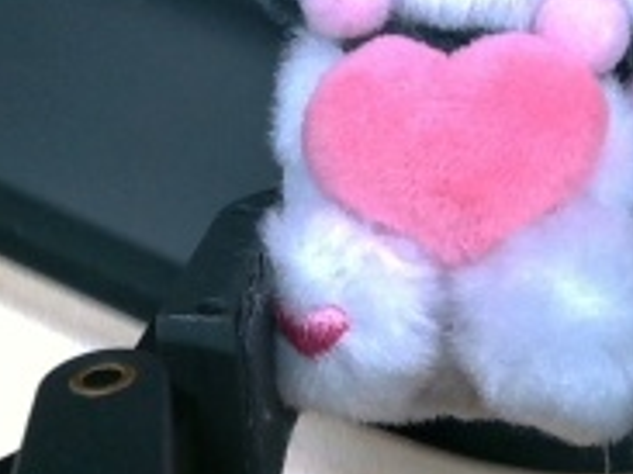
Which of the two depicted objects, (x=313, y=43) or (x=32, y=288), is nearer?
(x=313, y=43)

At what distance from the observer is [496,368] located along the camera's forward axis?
0.07m

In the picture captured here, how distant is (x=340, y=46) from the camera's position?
7.7cm

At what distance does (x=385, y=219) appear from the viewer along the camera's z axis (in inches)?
2.75

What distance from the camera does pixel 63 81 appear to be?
0.17 metres

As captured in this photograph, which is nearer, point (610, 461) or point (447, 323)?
point (447, 323)

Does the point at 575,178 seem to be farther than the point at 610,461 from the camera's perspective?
No

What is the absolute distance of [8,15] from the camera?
0.17 meters

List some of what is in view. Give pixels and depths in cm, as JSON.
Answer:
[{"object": "small plush toy", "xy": [461, 122], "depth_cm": 6.8}]

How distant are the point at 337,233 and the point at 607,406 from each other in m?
0.03

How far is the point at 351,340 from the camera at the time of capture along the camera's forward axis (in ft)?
0.24

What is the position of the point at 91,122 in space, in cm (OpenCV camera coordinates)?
(-4.7, -2.4, 16.5)

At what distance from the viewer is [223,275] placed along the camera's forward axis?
0.08 meters

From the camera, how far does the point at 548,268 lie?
6.8cm

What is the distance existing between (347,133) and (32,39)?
123 mm

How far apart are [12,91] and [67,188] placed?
26mm

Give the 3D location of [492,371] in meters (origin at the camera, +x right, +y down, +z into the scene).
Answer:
(0.017, 0.013, 0.071)
